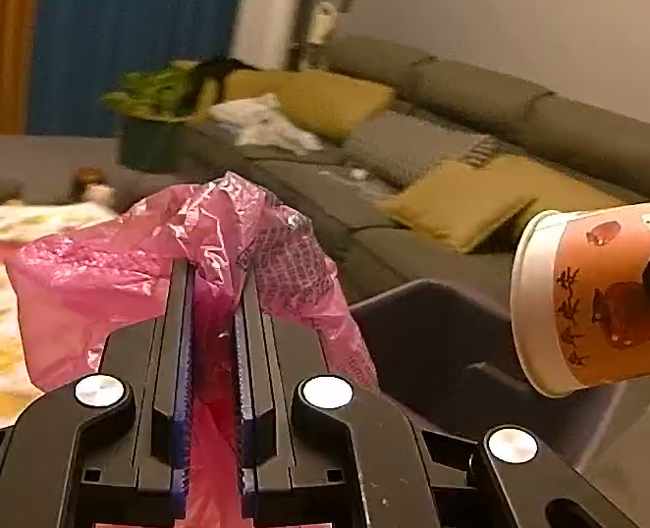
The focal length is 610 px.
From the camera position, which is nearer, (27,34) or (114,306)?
(114,306)

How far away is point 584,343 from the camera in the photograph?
0.196 m

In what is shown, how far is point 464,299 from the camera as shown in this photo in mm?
551

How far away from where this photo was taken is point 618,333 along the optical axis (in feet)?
0.611

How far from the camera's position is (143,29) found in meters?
2.978

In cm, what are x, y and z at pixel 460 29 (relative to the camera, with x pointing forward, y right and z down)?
(252.6, 64.3, -102.2)

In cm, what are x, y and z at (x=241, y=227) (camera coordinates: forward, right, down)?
(12.2, -1.7, -0.8)

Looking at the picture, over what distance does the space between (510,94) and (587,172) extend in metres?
0.458

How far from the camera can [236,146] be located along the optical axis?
7.511 ft

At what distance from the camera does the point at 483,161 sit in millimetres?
2061

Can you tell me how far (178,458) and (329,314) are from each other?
0.226 ft

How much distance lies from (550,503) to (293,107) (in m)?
2.776

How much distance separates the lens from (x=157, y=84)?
4.751 feet

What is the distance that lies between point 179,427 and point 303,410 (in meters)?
0.017

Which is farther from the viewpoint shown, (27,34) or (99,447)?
(27,34)

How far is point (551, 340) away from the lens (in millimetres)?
206

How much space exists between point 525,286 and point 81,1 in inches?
123.18

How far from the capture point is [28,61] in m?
2.675

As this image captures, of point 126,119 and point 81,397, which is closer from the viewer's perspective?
point 81,397

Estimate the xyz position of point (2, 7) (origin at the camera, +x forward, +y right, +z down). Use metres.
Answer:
(2.466, -1.598, -1.243)

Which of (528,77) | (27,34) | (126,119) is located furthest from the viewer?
(27,34)

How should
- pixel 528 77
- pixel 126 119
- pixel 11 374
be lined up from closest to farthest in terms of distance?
1. pixel 11 374
2. pixel 126 119
3. pixel 528 77

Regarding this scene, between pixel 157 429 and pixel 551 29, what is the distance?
247.4 centimetres
